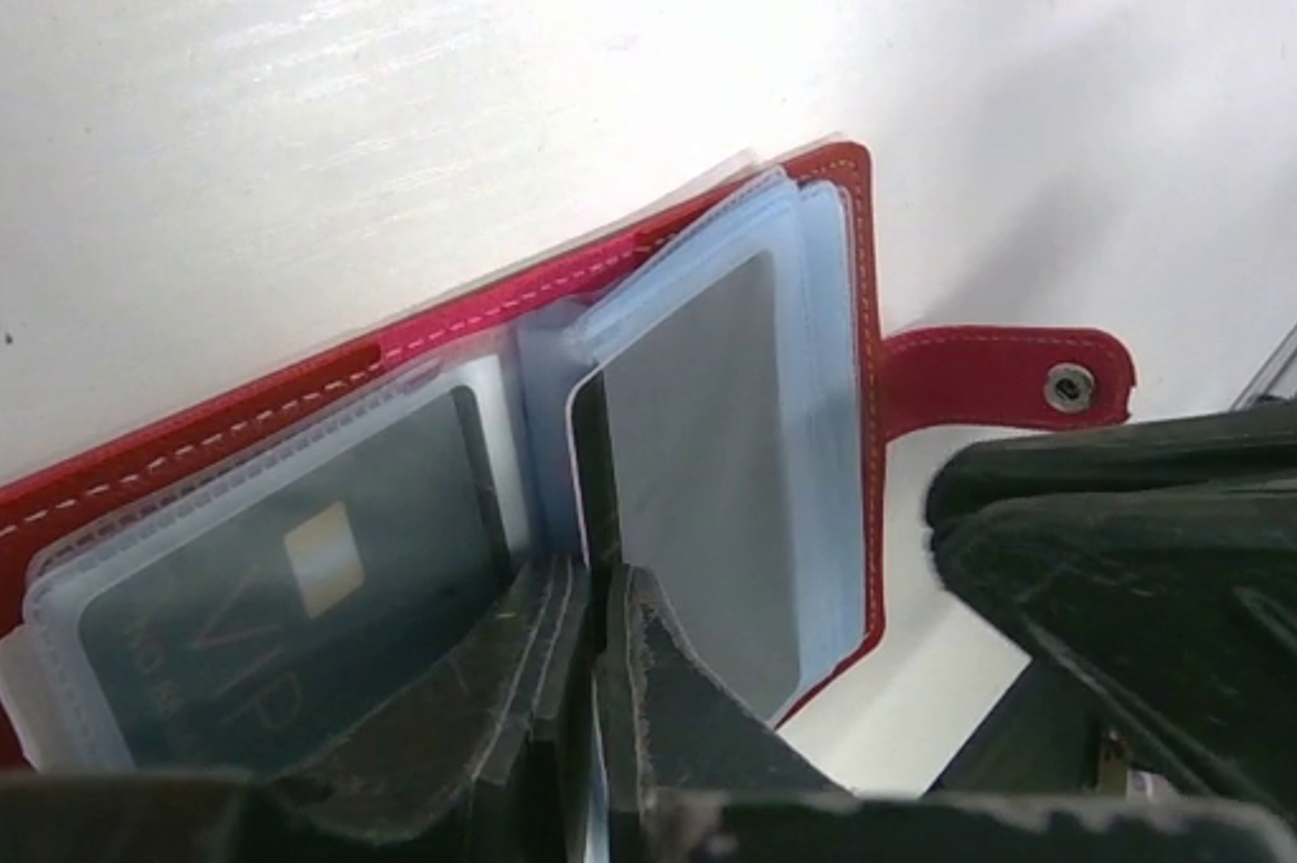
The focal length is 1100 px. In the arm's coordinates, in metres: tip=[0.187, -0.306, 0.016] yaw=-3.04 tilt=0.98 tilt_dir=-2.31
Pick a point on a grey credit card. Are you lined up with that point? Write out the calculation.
Grey credit card: pixel (699, 473)
Where the gripper would land if lowered straight down: (553, 563)
Gap right in the image ~ 0.024 m
Gap up in the image ~ 0.009 m
Image right, in the arm's axes = (cos(yaw), sin(yaw)) = (cos(-3.04), sin(-3.04)) = (-0.995, -0.101)
Image up, in the arm's axes = (-sin(yaw), cos(yaw)) = (0.101, -0.995)
Move = gap right * image right + gap up * image up = 0.024 * (-0.995, -0.101) + 0.009 * (0.101, -0.995) = (-0.023, -0.011) m
New position = tip + move = (0.187, -0.306) + (-0.023, -0.011) = (0.164, -0.317) m
Distance to move = sqrt((-0.023)**2 + (-0.011)**2) = 0.025 m
Lined up (within 0.02 m)? 0.025 >= 0.02, so no
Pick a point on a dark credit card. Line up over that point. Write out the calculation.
Dark credit card: pixel (280, 600)
Where the gripper would land if lowered straight down: (553, 563)
Gap right in the image ~ -0.046 m
Gap up in the image ~ 0.013 m, ignoring height (the point only appears below the landing spot because of the viewpoint)
Image right, in the arm's axes = (cos(yaw), sin(yaw)) = (cos(-3.04), sin(-3.04)) = (-0.995, -0.101)
Image up, in the arm's axes = (-sin(yaw), cos(yaw)) = (0.101, -0.995)
Move = gap right * image right + gap up * image up = -0.046 * (-0.995, -0.101) + 0.013 * (0.101, -0.995) = (0.047, -0.008) m
New position = tip + move = (0.187, -0.306) + (0.047, -0.008) = (0.234, -0.314) m
Distance to move = sqrt(0.047**2 + (-0.008)**2) = 0.048 m
Lined up before the move (within 0.02 m)? 0.048 >= 0.02, so no
